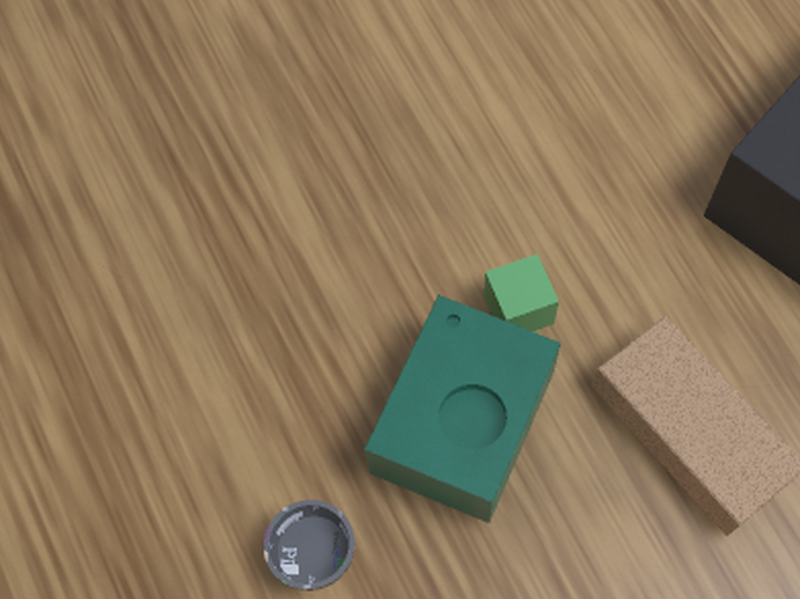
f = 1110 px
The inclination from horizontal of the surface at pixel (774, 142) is 0°.
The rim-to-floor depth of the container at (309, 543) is 1.3 cm.
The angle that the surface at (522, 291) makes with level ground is 0°.
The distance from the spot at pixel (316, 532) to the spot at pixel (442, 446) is 6.9 cm.
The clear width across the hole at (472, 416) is 2.8 cm.
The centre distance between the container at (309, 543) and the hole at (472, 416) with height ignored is 8.2 cm.
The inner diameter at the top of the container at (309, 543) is 3.3 cm.
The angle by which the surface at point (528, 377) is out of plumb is 90°.
